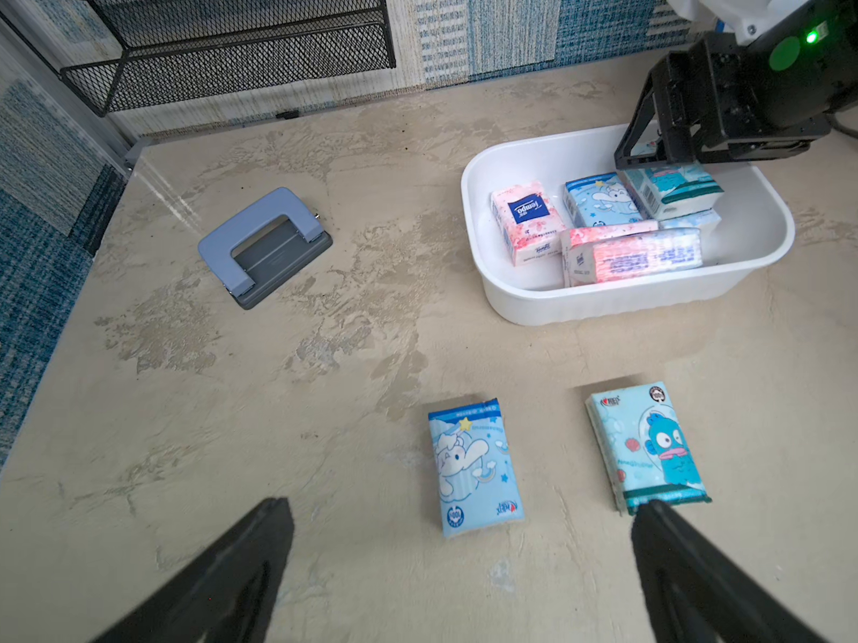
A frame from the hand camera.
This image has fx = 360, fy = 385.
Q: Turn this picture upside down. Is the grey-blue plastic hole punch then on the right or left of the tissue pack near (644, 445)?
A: right
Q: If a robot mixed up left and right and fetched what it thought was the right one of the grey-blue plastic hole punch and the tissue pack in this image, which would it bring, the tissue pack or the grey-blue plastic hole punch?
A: the grey-blue plastic hole punch
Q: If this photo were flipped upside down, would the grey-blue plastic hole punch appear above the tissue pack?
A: no
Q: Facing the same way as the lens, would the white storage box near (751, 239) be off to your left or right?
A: right
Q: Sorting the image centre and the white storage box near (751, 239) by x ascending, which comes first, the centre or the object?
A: the centre
